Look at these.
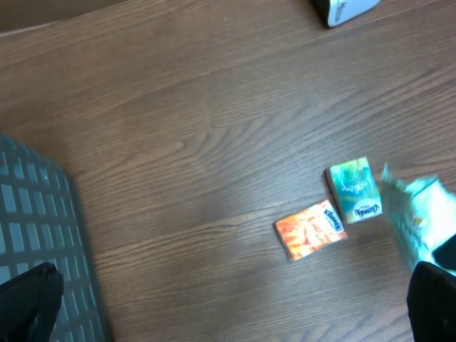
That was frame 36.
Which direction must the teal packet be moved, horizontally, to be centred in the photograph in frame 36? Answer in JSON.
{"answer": "left"}
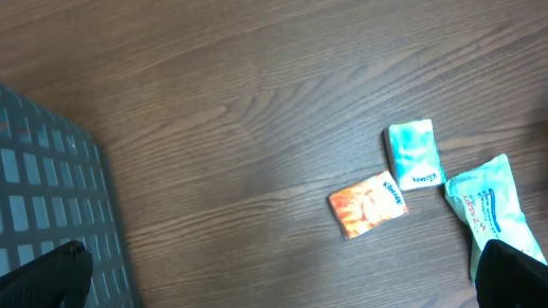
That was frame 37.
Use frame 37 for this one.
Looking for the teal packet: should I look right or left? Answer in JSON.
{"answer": "right"}
